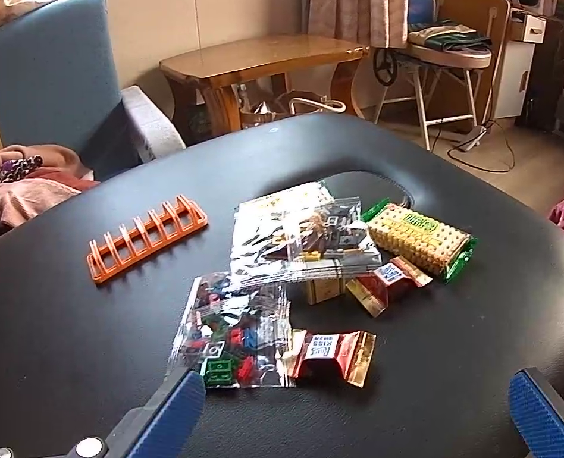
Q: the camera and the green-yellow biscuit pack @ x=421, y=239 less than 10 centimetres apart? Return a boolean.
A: False
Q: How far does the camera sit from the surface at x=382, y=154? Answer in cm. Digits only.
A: 49
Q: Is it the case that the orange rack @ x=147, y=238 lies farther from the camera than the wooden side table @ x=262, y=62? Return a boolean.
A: False
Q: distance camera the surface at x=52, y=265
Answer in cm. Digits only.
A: 38
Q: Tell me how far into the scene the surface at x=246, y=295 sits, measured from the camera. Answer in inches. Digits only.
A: 11
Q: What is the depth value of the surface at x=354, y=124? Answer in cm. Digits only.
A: 58
